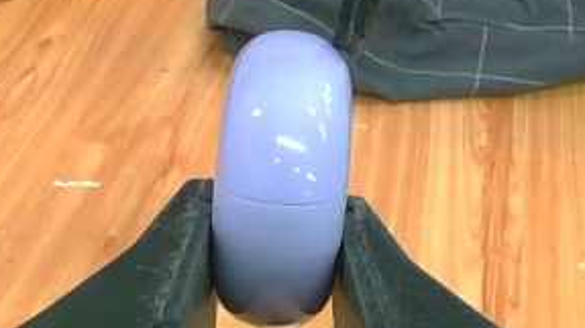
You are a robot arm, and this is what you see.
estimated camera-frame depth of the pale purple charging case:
11.8 centimetres.
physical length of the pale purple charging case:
4.6 centimetres.
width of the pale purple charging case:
1.9 centimetres.
